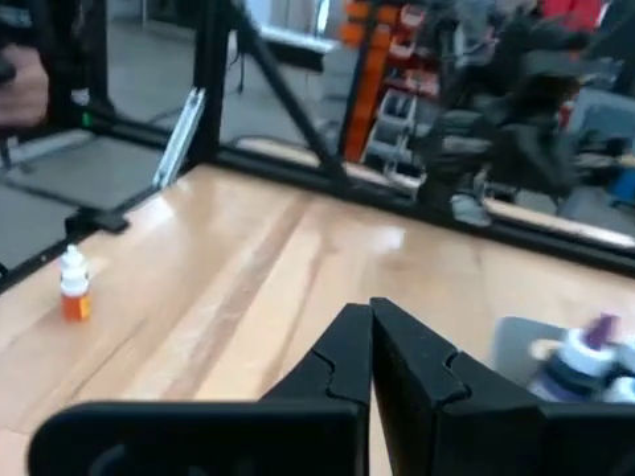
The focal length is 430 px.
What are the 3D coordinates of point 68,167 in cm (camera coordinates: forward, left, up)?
(244.0, 141.2, 40.0)

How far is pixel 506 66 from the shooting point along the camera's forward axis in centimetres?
44.1

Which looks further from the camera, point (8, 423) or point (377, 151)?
point (377, 151)

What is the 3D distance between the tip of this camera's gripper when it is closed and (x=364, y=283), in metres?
0.352

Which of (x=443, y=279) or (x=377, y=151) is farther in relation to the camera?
(x=377, y=151)

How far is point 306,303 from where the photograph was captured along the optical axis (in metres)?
0.408

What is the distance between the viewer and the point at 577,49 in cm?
40.9

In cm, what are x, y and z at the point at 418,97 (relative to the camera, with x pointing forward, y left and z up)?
(221.4, -52.8, 73.3)

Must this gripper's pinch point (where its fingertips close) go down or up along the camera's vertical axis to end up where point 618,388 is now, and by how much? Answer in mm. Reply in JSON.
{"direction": "down", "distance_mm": 68}

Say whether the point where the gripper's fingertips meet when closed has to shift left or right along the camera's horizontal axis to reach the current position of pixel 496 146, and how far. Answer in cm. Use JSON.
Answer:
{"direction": "right", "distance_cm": 15.6}

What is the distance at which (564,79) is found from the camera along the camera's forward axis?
0.384m

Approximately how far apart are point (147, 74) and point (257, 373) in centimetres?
390.7

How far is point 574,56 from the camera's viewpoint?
397 millimetres

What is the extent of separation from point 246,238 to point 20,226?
1.805 metres

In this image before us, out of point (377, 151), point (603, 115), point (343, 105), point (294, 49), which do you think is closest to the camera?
point (603, 115)

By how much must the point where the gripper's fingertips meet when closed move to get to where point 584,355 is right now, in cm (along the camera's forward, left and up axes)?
(15.0, -15.2, -5.3)

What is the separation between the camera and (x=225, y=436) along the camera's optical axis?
36 millimetres

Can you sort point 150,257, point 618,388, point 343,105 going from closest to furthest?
1. point 618,388
2. point 150,257
3. point 343,105

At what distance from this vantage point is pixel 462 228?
61.9cm

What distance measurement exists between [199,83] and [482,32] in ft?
1.305

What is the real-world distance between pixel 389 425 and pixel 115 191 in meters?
2.474

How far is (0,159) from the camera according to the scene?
236.4 cm

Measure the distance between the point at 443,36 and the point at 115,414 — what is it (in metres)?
0.748

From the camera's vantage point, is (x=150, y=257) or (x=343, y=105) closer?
(x=150, y=257)

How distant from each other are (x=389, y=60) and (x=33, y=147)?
84.10 inches

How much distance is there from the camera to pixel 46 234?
5.983 feet

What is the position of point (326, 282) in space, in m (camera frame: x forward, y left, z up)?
(0.446, -0.009, -0.046)
